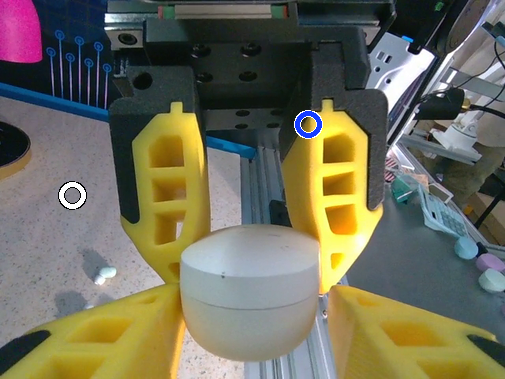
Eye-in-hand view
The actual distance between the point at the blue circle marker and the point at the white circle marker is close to 47 centimeters.
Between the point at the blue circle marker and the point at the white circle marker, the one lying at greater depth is the point at the white circle marker.
